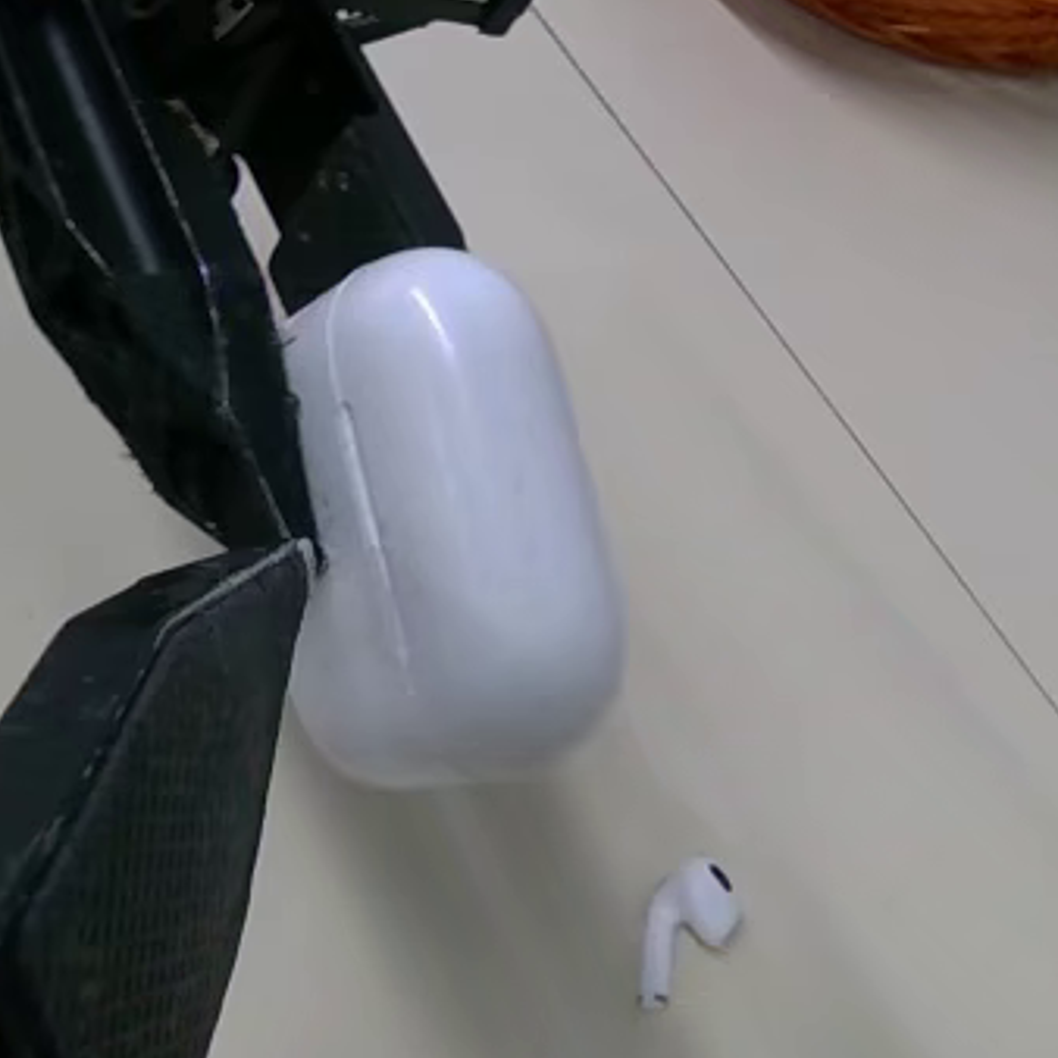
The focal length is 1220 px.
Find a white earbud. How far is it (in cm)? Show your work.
Position in the image: (696, 899)
Edge pixels: (642, 964), (730, 880)
Apparent size = √((730 − 642)² + (964 − 880)²) = 122 px
True size ≈ 2.6 cm
Distance = focal length × true size ÷ apparent size = 1220 × 2.6 ÷ 122 = 26.0 cm
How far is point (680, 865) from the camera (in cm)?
26.2
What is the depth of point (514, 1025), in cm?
23.3
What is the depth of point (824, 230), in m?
0.425
